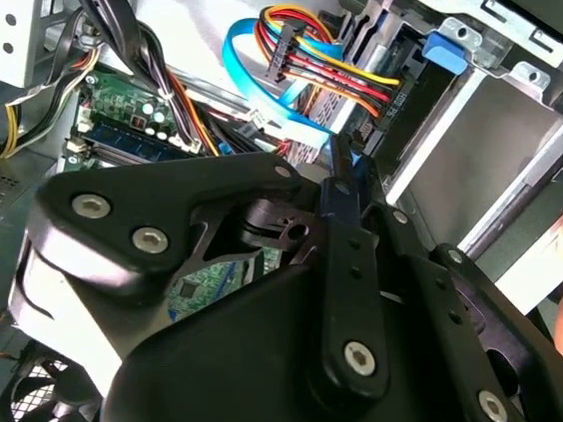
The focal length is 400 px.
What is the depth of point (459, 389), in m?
0.066
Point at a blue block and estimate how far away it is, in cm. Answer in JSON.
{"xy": [440, 50], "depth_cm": 14.4}
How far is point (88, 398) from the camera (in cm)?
31.3
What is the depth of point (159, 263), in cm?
6.6
